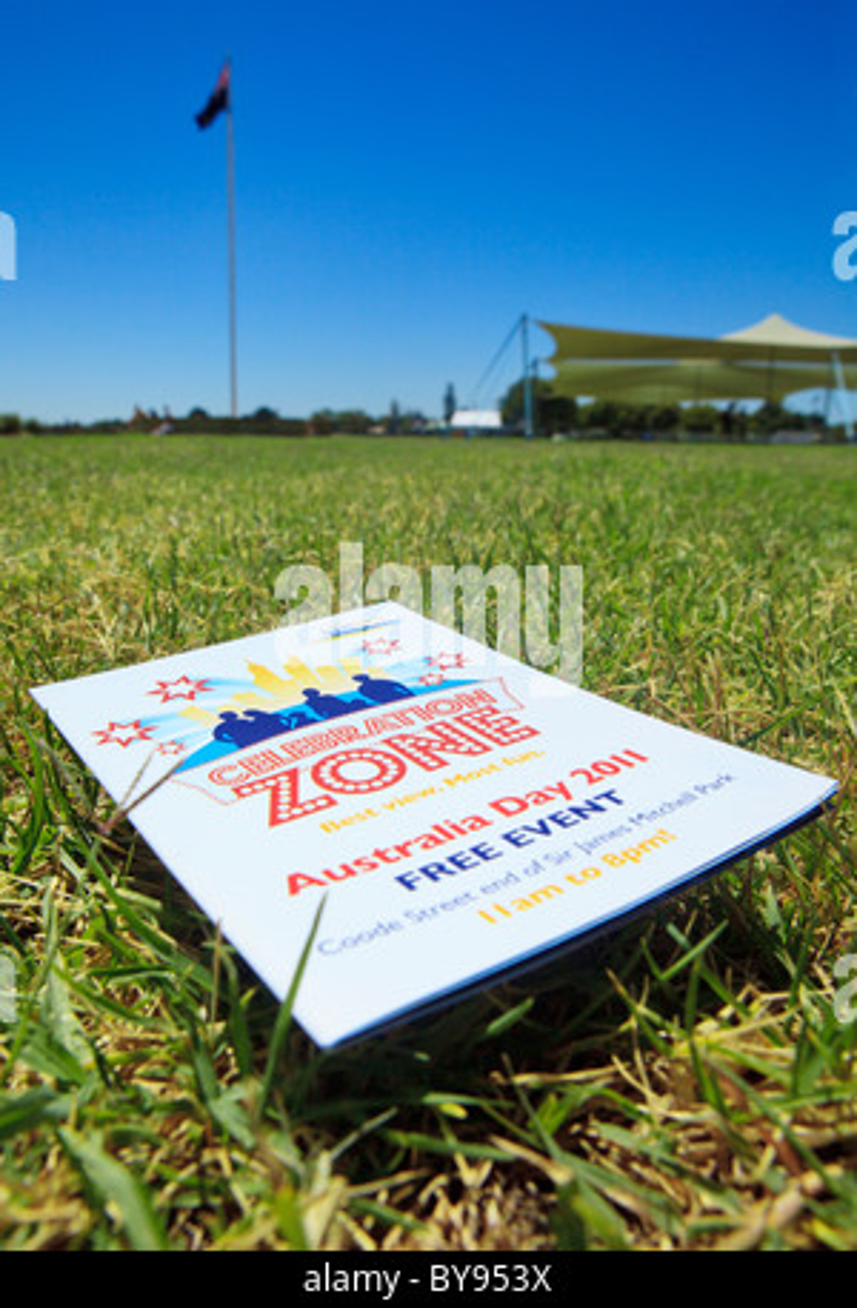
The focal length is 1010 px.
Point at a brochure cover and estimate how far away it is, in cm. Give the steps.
Pixel: (409, 803)
Endpoints: (72, 746), (809, 815)
Size in pixels = √((809 - 72)² + (815 - 746)²) = 740 px
Real size ≈ 21.5 cm
Depth = focal length × real size / size in pixels = 1010 × 21.5 / 740 = 29.3 cm
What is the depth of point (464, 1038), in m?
0.253
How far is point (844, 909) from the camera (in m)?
0.298
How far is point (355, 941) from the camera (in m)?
0.234
